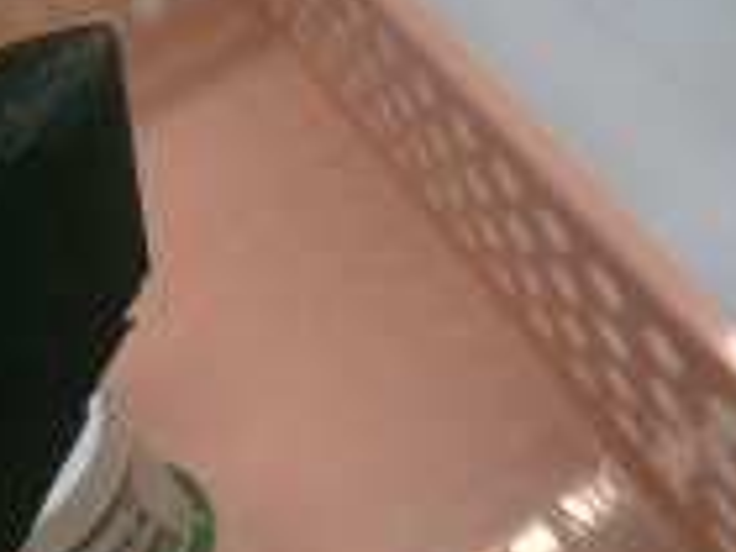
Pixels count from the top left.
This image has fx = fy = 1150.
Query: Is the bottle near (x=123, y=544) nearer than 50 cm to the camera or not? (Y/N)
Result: Y
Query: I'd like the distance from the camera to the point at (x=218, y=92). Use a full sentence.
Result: The point at (x=218, y=92) is at a depth of 33.1 cm.
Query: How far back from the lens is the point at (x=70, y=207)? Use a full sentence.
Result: The scene depth at the point at (x=70, y=207) is 9.6 cm.
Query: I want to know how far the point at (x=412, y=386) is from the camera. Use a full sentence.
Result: Along the camera's viewing axis, the point at (x=412, y=386) is 26.0 cm out.
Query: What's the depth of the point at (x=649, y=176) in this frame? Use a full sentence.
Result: From the lens, the point at (x=649, y=176) is about 27.6 cm away.
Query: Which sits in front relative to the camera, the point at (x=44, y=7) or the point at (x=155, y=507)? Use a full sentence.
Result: Measured from the camera, the closer of the point at (x=44, y=7) and the point at (x=155, y=507) is the point at (x=155, y=507).
